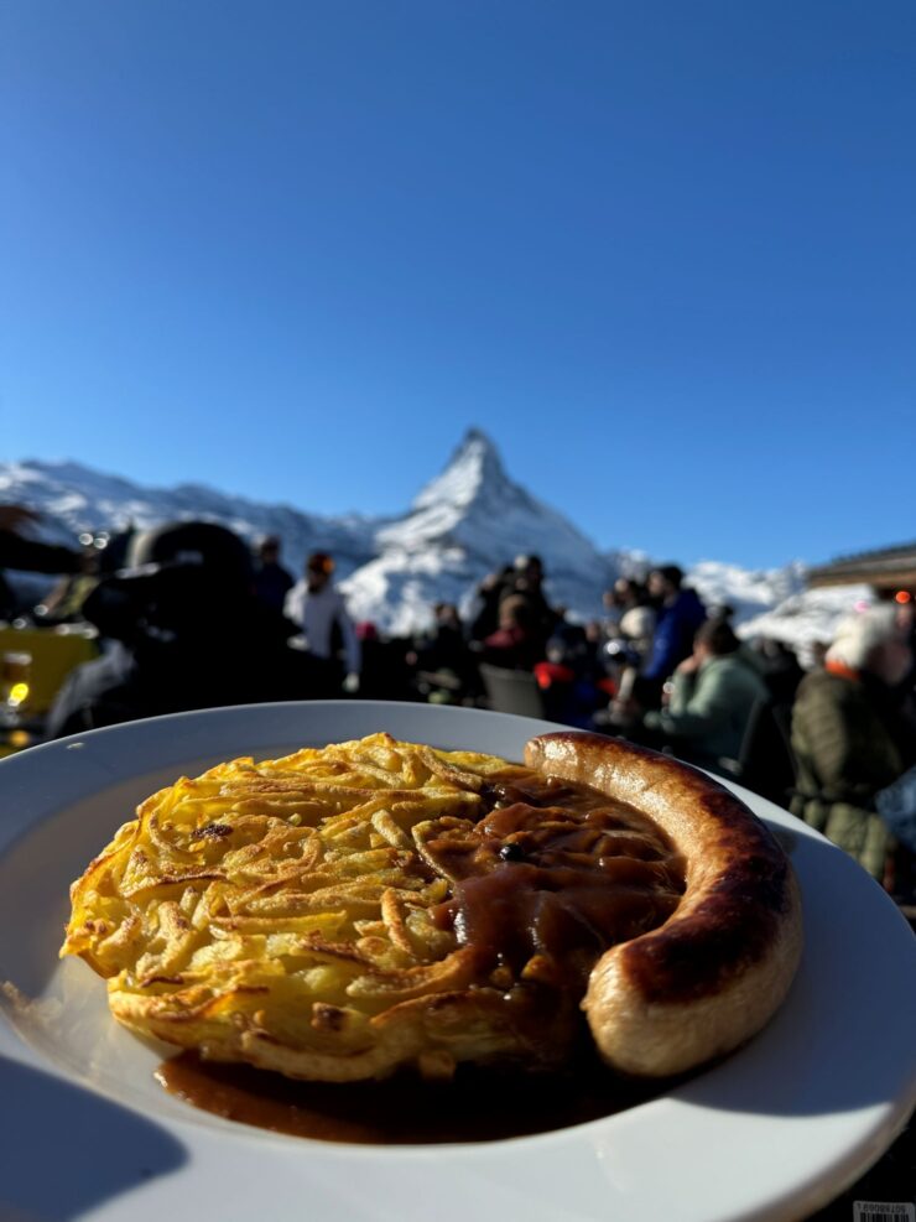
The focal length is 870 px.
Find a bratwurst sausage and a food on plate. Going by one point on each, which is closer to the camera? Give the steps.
Bratwurst sausage: pixel (706, 929), depth ~ 23.1 cm
Food on plate: pixel (442, 910), depth ~ 25.9 cm
Depths: 23.1 < 25.9
Answer: bratwurst sausage
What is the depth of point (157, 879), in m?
0.275
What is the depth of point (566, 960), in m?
0.244
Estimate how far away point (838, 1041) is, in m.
0.219
